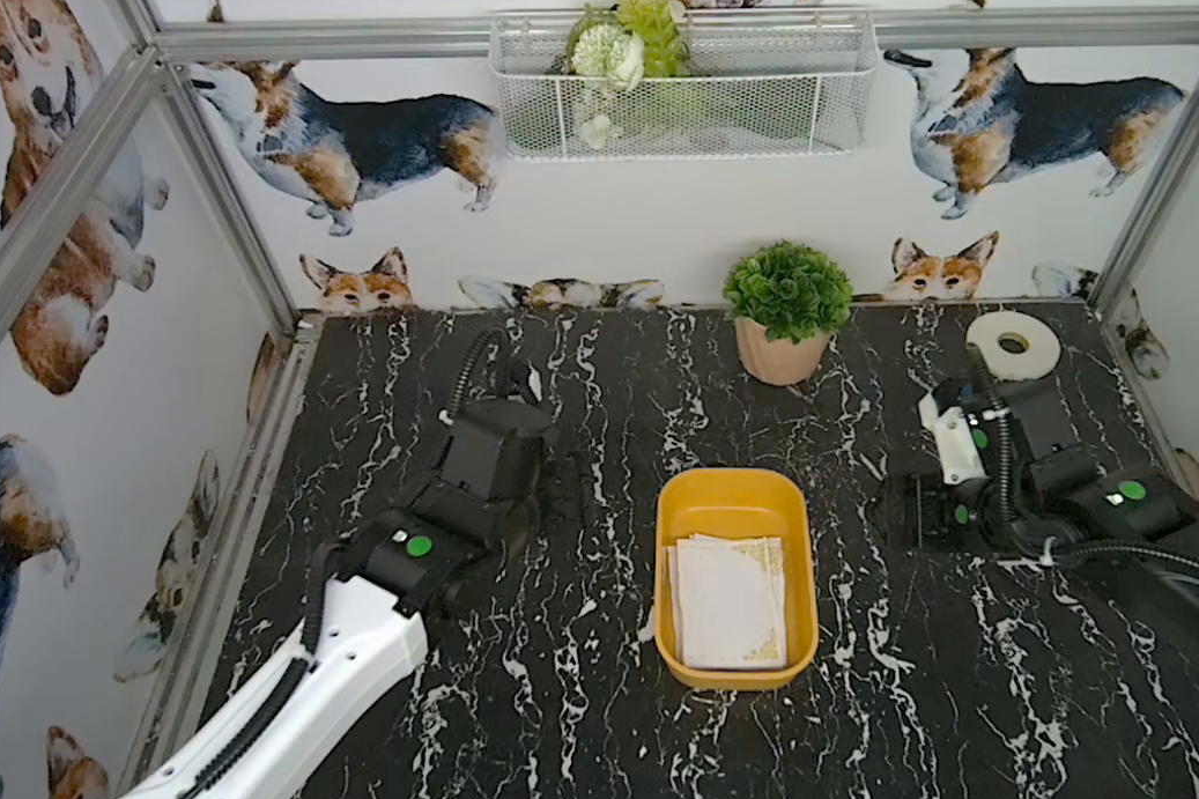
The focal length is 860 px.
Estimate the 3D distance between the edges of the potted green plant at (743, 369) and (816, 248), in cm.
18.1
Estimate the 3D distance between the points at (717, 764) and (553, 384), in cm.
52.6
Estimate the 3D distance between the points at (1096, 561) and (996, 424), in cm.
11.6
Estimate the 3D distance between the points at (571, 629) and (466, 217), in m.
0.56
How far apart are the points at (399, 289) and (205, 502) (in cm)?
38.5
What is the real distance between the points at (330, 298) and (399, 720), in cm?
63.7
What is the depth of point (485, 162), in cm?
108.8
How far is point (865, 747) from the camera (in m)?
0.85
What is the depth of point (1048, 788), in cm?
83.0
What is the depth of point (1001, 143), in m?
1.09
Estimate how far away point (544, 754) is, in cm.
85.5
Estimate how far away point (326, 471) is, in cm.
107.6
